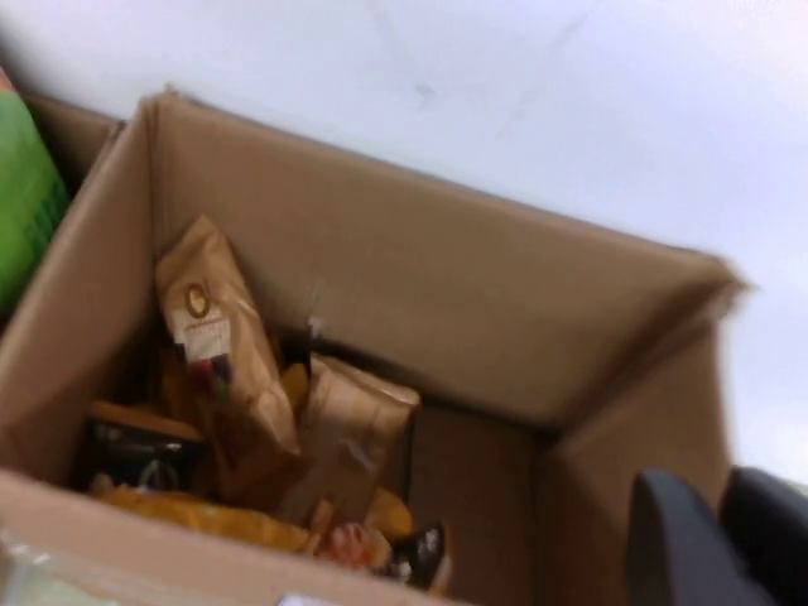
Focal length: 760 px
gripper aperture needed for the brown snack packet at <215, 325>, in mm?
46 mm
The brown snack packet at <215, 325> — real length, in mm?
140 mm
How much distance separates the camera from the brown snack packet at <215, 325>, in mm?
417 mm
